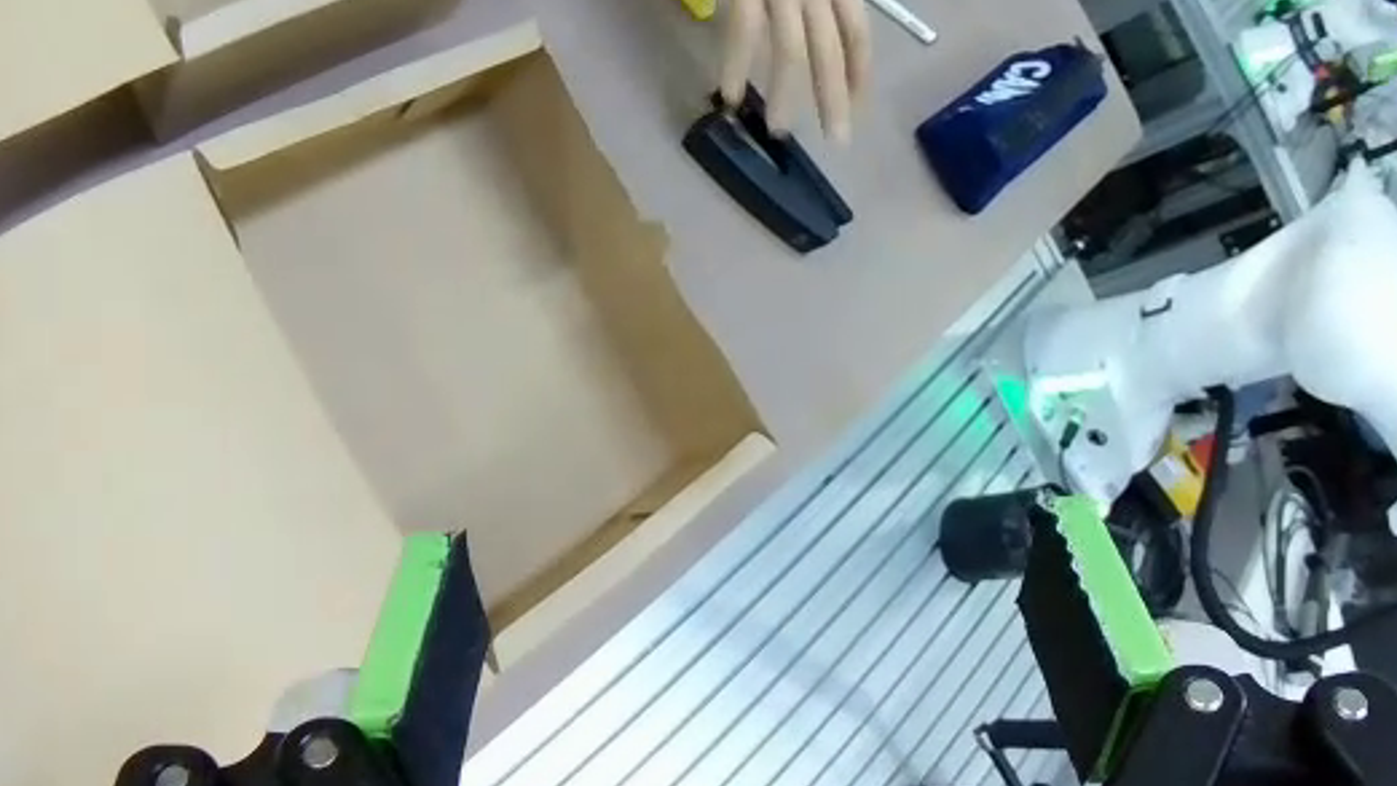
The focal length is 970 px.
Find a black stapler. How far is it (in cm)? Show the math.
Pixel: (765, 170)
Edge pixels: (711, 109), (830, 240)
Size in pixels = √((830 - 711)² + (240 - 109)²) = 177 px
Physical size ≈ 11.5 cm
Depth = focal length × physical size / size in pixels = 970 × 11.5 / 177 = 63.0 cm
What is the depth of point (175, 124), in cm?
41.2
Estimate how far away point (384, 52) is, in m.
0.500
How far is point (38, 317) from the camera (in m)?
0.297
